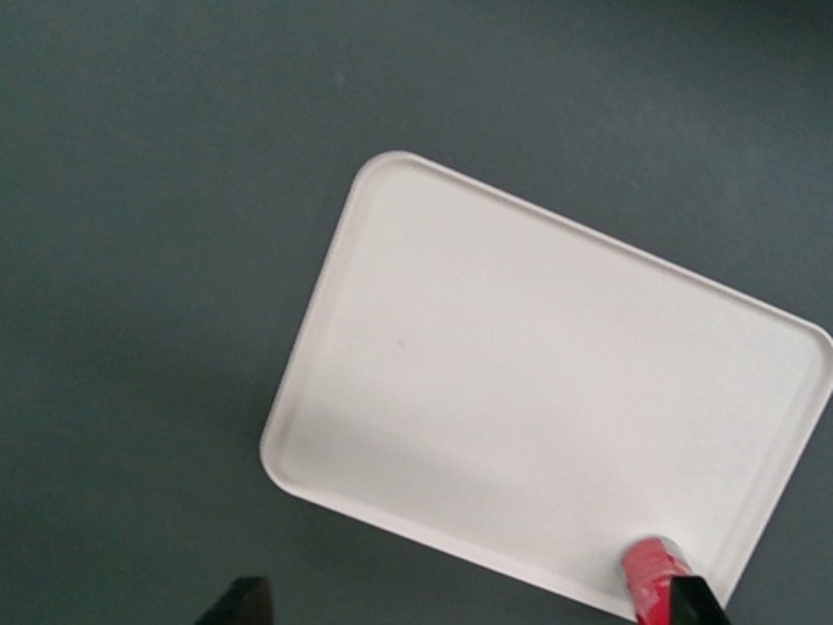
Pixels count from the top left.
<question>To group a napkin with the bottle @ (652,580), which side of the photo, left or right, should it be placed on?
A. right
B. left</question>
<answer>A</answer>
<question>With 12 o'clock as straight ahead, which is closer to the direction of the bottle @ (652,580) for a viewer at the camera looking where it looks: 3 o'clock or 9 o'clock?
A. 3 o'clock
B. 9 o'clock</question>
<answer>A</answer>
